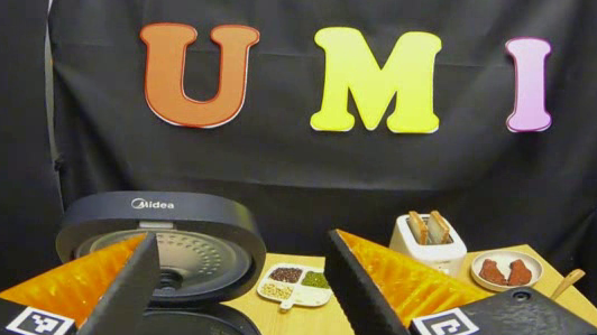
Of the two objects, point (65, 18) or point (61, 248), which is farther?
point (65, 18)

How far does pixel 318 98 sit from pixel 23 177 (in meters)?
0.855

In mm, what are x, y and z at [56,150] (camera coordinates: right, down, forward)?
(-708, -17, 892)

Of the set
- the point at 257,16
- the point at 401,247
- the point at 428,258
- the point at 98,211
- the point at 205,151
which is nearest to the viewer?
the point at 98,211

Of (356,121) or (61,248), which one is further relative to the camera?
(356,121)

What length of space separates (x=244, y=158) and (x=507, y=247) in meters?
0.833

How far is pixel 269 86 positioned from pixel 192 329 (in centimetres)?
67.1

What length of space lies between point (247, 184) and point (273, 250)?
0.239m

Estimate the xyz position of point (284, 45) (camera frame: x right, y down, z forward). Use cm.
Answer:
(-3.2, -34.9, 85.5)

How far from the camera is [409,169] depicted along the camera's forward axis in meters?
0.958

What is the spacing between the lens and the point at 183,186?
3.118 feet

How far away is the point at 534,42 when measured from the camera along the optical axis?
79.1 cm

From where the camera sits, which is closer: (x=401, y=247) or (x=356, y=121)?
(x=401, y=247)

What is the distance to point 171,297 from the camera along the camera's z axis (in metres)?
0.441

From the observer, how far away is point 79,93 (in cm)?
84.7

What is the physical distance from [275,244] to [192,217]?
717 mm

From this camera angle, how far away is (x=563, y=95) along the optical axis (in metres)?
0.797

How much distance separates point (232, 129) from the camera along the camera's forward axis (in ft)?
3.001

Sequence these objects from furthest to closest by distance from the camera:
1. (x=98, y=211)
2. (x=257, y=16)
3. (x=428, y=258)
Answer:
1. (x=257, y=16)
2. (x=428, y=258)
3. (x=98, y=211)

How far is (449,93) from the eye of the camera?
902 mm

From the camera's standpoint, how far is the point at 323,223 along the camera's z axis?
997 millimetres

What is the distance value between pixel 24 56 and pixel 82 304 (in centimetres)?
95.9

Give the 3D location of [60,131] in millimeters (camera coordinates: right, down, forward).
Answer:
(-687, -82, 874)
